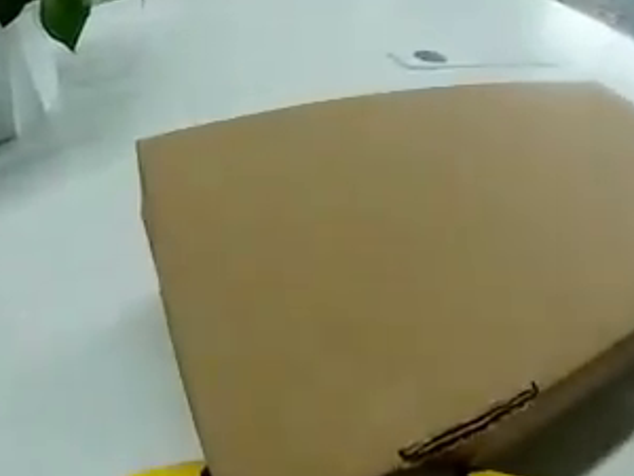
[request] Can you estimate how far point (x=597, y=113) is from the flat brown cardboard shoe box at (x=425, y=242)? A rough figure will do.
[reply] about 16 cm
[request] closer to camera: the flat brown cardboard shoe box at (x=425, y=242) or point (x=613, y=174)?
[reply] the flat brown cardboard shoe box at (x=425, y=242)
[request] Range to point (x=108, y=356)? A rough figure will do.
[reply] about 21 cm
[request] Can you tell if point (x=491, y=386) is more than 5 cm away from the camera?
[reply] yep
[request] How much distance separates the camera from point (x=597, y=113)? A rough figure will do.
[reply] about 20 cm
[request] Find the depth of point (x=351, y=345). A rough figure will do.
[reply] about 10 cm
